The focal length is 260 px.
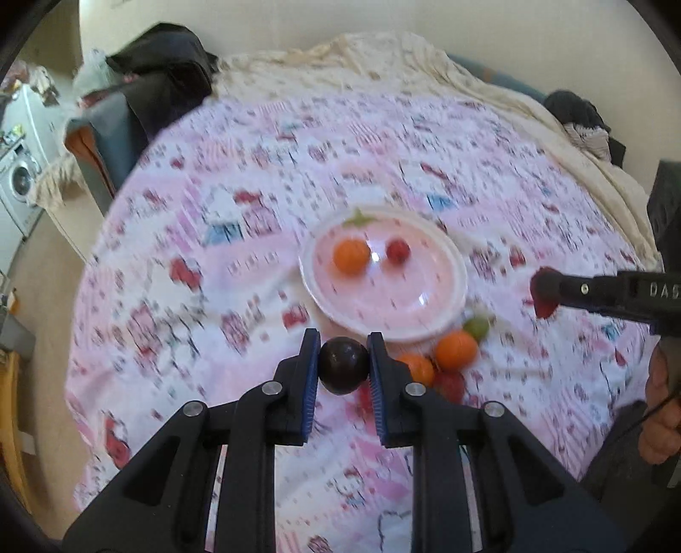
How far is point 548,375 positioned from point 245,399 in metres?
0.310

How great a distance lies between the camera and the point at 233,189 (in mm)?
365

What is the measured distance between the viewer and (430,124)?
1.904 feet

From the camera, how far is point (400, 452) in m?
0.172

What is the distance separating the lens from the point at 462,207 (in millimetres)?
374

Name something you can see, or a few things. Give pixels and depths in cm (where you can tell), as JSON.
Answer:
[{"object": "dark plum", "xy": [342, 365], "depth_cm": 10.2}, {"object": "small red fruit", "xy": [398, 251], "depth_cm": 30.7}, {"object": "washing machine", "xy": [17, 178]}, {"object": "pink plate", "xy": [442, 311], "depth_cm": 27.0}]

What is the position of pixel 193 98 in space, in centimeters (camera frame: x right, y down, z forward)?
(-59.3, -69.5, 74.0)

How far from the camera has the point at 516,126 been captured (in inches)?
25.80

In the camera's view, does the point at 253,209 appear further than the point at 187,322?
Yes

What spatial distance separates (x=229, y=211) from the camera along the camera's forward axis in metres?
0.332

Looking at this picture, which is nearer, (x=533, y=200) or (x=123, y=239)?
(x=123, y=239)

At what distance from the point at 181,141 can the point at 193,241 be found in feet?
0.826

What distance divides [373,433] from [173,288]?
9.83 inches

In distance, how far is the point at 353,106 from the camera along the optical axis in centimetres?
62.9

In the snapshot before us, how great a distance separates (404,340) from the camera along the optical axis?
0.768 ft

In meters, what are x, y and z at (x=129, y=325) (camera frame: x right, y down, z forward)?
(-0.232, 0.057, 0.211)

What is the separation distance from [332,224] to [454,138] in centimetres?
45.2

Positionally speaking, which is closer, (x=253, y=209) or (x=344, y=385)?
(x=344, y=385)
